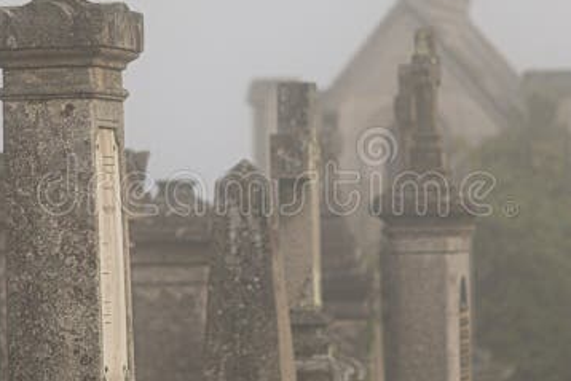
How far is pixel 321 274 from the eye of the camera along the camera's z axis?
22.4 metres

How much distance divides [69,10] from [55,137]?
0.68 meters

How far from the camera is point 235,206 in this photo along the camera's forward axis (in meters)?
16.5

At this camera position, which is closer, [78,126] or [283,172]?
[78,126]

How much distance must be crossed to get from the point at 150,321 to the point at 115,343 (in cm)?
614

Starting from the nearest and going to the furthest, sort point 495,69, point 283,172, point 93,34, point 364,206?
point 93,34 → point 283,172 → point 364,206 → point 495,69

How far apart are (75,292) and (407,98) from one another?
34.1 ft

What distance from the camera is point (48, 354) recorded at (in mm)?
13363

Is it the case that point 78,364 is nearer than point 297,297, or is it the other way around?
point 78,364

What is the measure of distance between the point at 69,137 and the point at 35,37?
56cm

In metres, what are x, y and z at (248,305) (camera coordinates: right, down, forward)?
(-0.25, 0.76, 16.65)

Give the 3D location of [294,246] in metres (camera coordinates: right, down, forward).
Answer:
(0.07, 0.44, 20.02)

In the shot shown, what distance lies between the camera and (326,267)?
22.8 metres

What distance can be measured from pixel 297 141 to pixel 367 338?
10.1 feet

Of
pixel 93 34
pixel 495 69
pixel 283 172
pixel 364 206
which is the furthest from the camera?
pixel 495 69

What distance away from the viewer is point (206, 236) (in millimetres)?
19486

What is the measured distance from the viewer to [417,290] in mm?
21495

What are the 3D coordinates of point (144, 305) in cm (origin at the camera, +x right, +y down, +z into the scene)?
(-111, 90, 1975)

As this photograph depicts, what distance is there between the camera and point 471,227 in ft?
71.5

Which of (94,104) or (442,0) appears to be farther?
(442,0)

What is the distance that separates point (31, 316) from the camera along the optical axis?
44.0 feet

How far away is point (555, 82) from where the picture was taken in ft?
194

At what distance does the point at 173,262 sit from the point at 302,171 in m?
1.24
